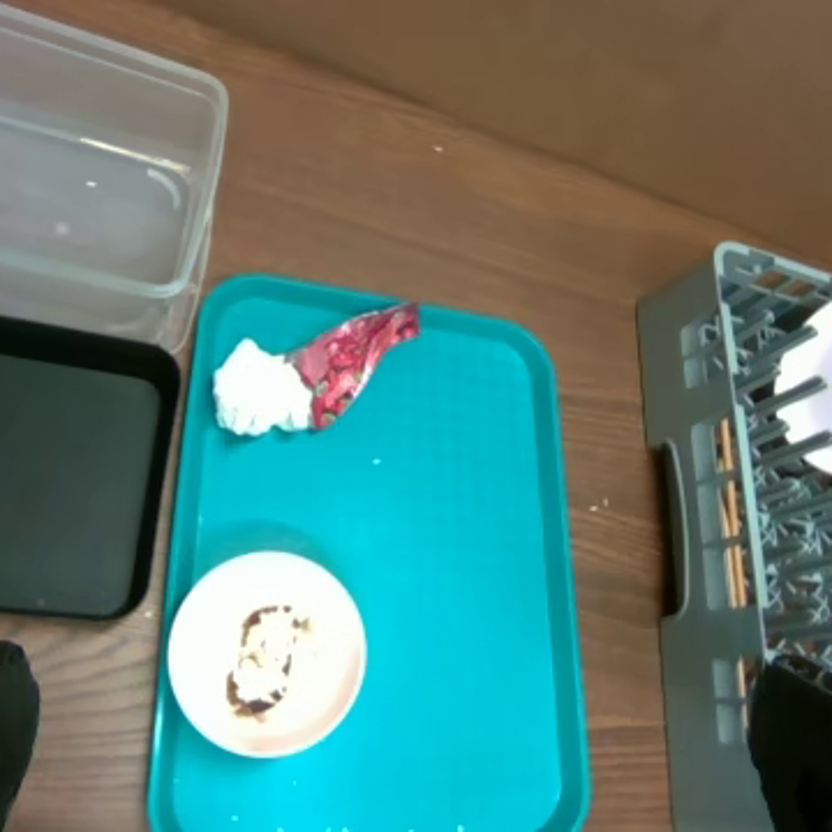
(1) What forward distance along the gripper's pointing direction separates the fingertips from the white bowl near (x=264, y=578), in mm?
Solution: Approximately 317 mm.
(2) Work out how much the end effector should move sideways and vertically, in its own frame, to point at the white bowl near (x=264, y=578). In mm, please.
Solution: Move the gripper 85 mm left and 232 mm down.
